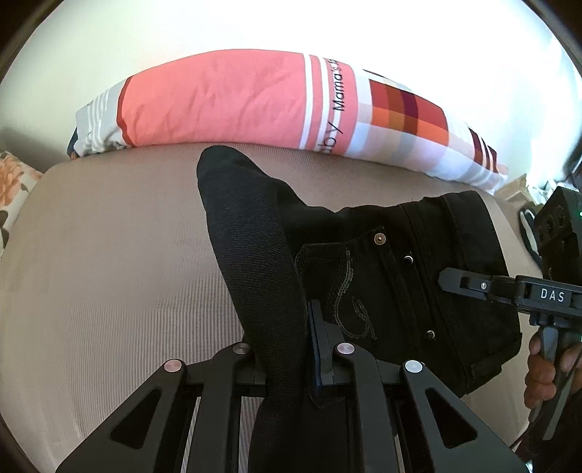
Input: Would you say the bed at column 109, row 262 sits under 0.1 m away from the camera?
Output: no
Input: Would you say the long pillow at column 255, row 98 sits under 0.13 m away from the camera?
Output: no
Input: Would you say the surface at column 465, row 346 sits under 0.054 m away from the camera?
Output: no
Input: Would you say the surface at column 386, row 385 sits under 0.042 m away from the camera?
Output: no
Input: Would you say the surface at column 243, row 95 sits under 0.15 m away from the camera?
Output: no
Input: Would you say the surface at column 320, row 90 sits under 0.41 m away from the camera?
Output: yes
